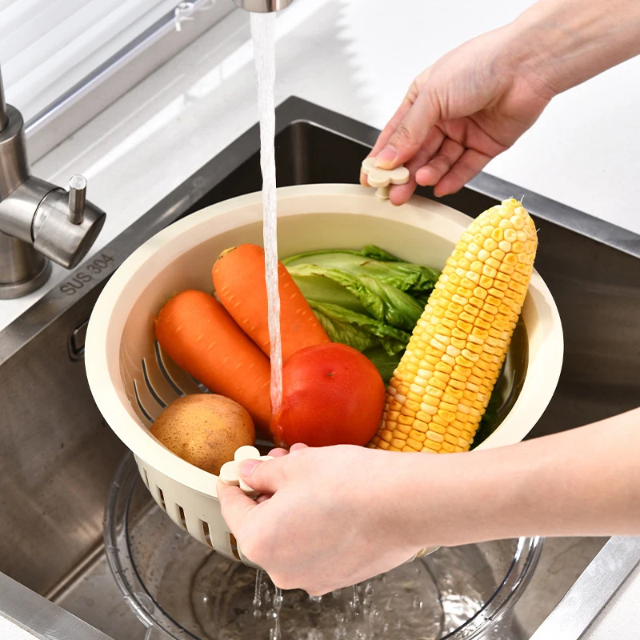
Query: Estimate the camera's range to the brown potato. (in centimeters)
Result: 70.6 centimeters
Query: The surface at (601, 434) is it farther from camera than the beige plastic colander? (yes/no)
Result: no
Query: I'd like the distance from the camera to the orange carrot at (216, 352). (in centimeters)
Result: 76.4 centimeters
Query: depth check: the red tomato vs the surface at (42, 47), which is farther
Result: the surface at (42, 47)
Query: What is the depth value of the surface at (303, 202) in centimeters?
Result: 79.8 centimeters
